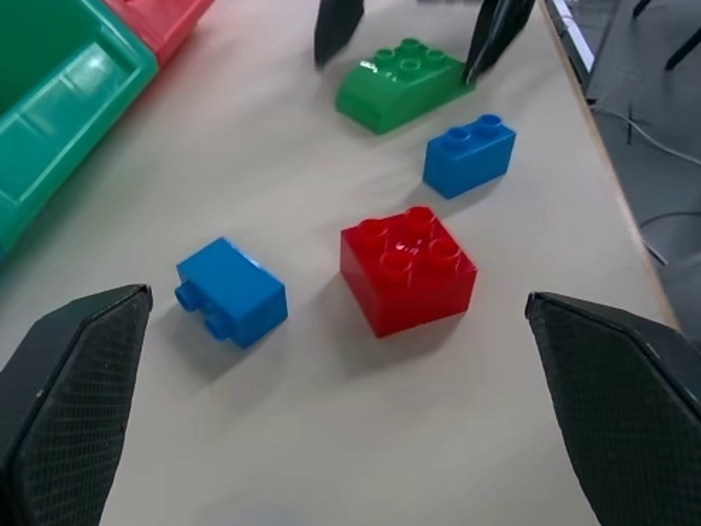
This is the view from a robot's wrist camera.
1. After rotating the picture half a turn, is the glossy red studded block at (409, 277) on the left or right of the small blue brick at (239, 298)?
Left.
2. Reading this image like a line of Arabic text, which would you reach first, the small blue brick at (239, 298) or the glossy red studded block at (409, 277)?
The glossy red studded block.
